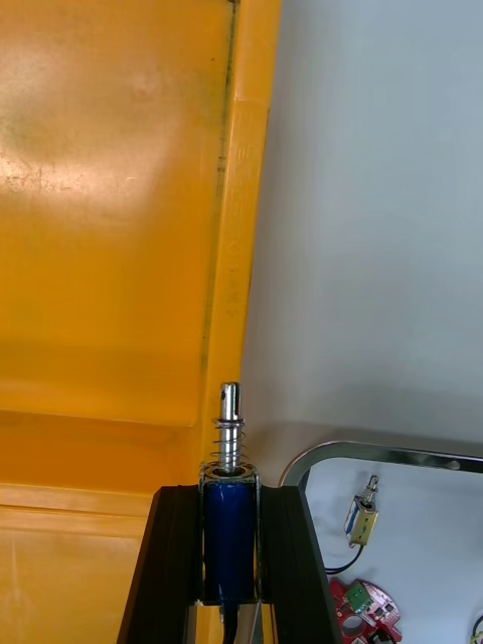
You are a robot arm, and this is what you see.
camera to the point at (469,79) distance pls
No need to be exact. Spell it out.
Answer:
two hundred twenty-eight millimetres
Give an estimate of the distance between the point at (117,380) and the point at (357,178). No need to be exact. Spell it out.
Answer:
two hundred three millimetres
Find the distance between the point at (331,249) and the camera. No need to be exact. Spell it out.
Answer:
two hundred fifty millimetres
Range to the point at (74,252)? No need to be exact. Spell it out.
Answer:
two hundred forty-seven millimetres
